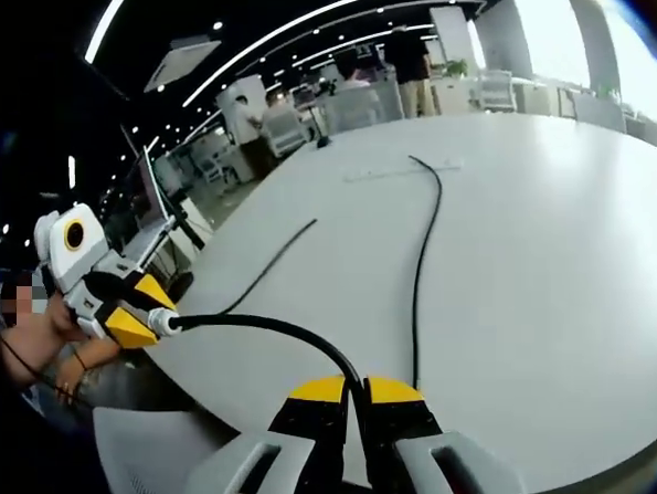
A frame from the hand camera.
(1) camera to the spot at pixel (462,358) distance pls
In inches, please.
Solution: 7.5 inches
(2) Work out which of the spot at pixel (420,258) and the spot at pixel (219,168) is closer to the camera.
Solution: The spot at pixel (420,258)
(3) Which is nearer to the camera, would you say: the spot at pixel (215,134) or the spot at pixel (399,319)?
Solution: The spot at pixel (399,319)
